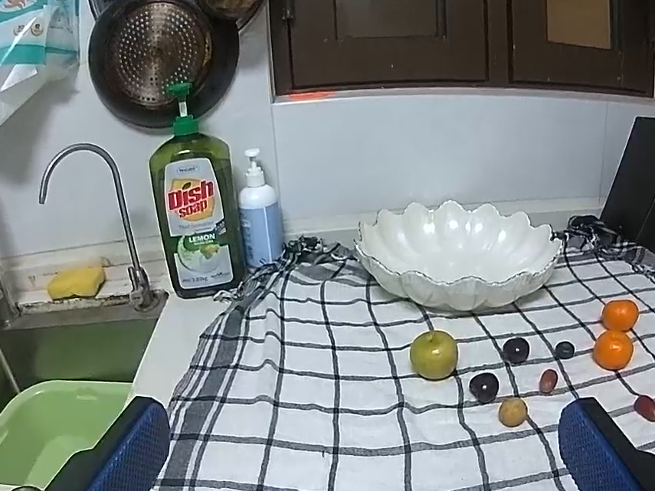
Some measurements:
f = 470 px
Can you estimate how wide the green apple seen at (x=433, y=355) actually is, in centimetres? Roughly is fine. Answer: 5 centimetres wide.
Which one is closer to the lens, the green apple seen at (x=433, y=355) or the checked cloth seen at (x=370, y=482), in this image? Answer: The checked cloth is in front.
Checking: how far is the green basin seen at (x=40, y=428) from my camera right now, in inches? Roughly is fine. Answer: Approximately 24 inches.
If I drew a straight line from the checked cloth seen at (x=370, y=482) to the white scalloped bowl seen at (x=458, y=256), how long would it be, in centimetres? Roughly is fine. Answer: Straight line: 43 centimetres.
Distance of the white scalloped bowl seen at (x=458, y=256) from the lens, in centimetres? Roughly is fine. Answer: About 71 centimetres.
